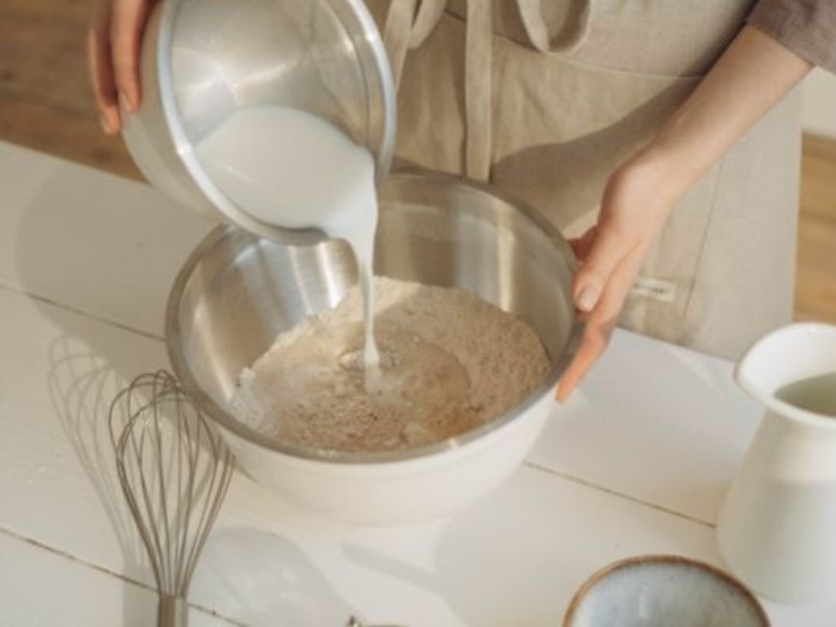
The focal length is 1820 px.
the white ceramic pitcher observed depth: 42.4 inches
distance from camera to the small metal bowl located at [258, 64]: 46.0 inches
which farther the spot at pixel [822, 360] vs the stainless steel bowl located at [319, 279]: the stainless steel bowl located at [319, 279]
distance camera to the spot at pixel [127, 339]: 52.7 inches
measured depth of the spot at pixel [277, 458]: 43.0 inches
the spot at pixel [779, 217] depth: 56.2 inches
